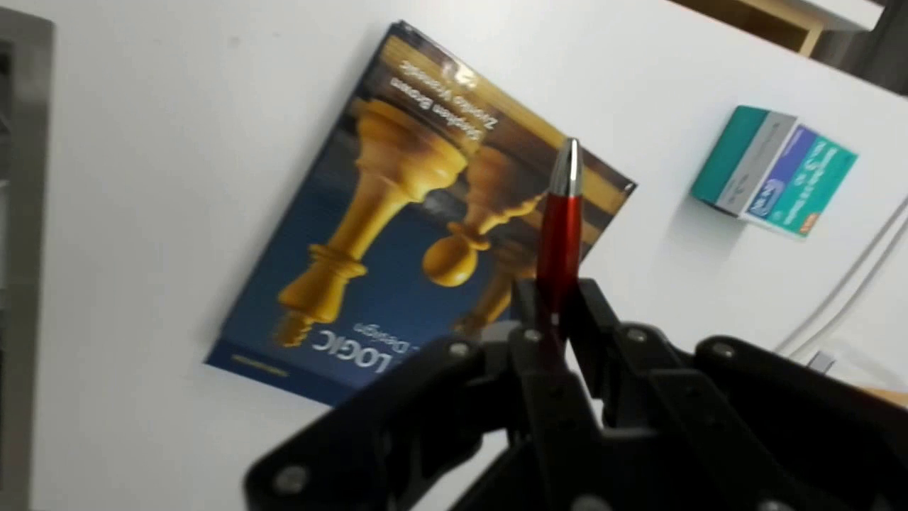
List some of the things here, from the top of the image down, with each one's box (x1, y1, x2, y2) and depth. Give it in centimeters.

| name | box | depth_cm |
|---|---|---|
| blue book | [206, 22, 636, 405] | 32.4 |
| teal box | [692, 106, 857, 238] | 35.5 |

